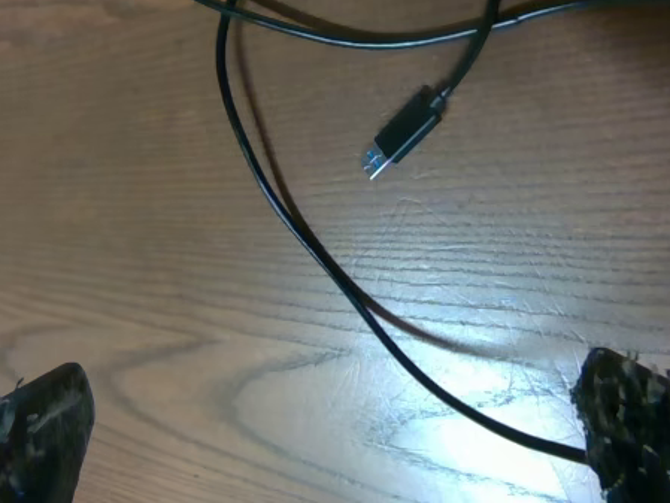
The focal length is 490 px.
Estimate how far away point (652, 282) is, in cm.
18.4
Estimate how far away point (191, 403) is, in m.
0.296
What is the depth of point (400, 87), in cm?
20.7
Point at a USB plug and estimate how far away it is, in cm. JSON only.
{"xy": [417, 120], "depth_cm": 20.0}
